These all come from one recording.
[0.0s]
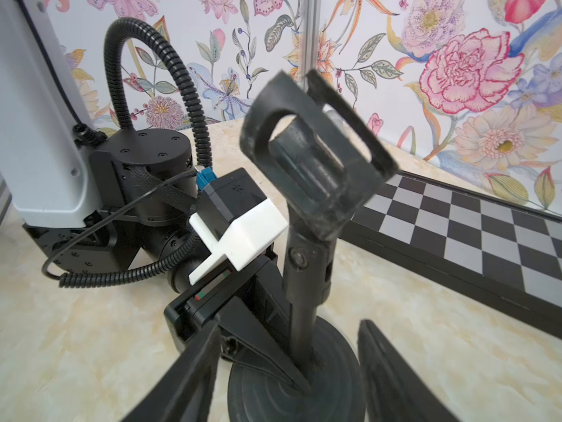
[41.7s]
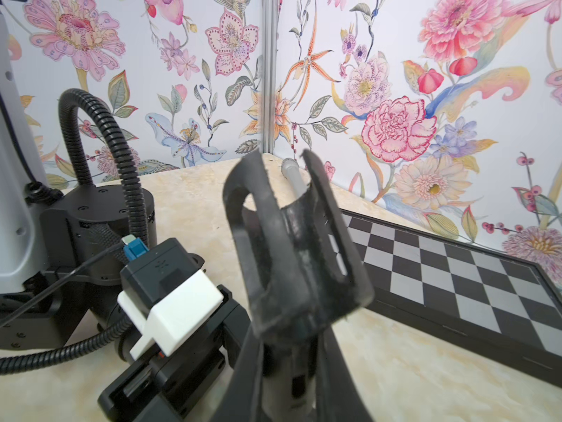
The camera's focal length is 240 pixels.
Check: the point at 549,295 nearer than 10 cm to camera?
No.
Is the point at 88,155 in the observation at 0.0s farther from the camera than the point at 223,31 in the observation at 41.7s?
No.
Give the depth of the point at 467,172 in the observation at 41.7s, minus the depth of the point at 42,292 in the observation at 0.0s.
13.2 cm.
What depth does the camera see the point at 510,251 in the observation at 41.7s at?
Approximately 39.4 cm.
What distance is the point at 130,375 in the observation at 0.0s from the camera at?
Approximately 21.7 cm.
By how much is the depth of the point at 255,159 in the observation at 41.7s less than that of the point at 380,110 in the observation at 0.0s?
49.0 cm.
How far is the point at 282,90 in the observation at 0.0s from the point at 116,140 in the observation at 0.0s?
Approximately 17.8 cm.
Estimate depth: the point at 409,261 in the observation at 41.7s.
Approximately 32.0 cm.
